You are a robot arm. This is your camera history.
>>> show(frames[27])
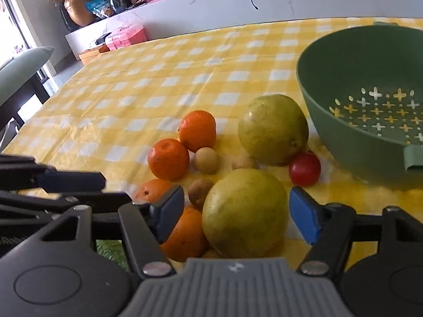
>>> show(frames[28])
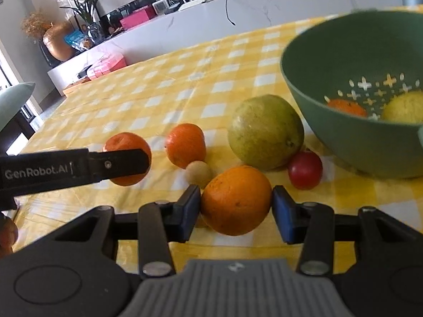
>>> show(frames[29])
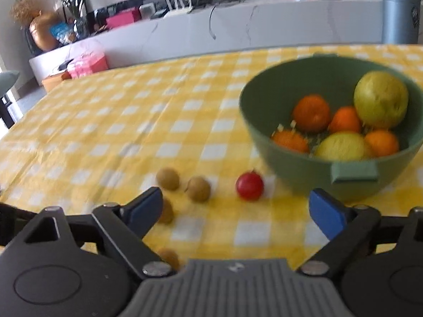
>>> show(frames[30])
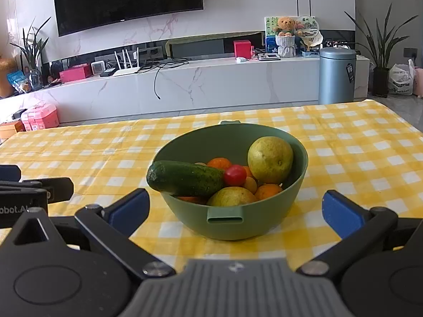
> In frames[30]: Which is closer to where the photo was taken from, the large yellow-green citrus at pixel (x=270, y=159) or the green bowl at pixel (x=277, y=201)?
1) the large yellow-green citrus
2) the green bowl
2
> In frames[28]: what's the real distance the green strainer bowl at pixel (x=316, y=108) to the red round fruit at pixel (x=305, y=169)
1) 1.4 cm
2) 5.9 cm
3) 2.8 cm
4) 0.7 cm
2
